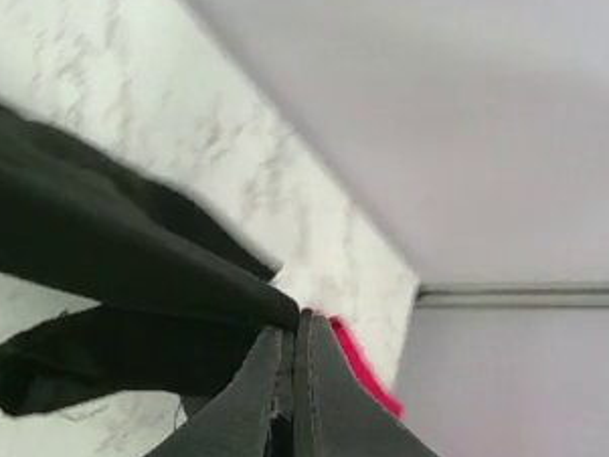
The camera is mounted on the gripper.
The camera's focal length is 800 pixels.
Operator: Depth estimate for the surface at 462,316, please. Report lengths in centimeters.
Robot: approximately 113.1 cm
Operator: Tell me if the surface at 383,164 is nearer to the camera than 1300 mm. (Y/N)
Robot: Y
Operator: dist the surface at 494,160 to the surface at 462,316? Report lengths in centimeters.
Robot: approximately 34.2 cm
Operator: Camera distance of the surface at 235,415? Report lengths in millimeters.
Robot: approximately 95 mm
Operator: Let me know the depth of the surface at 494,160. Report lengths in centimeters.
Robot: approximately 85.4 cm
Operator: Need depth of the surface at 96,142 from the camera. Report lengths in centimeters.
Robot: approximately 66.2 cm
